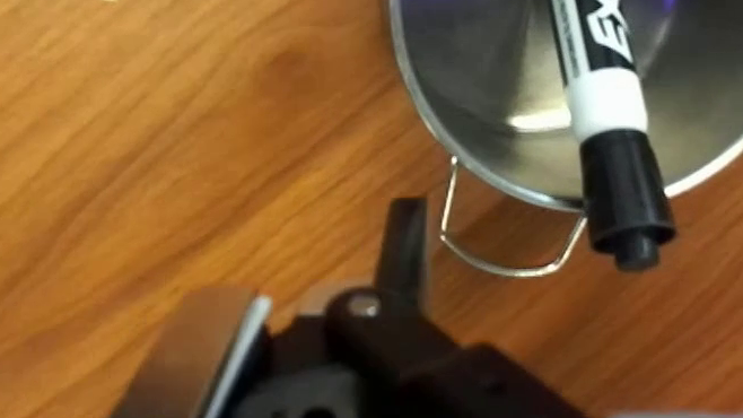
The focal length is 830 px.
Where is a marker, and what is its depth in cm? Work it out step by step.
Position in the image: (628, 209)
Endpoints: (557, 49), (628, 33)
Apparent size = √((628 − 557)² + (49 − 33)²) = 73 px
True size ≈ 1.6 cm
Depth = focal length × true size / apparent size = 830 × 1.6 / 73 = 18.2 cm
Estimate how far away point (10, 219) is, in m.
0.223
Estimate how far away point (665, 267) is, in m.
0.258
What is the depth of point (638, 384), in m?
0.265
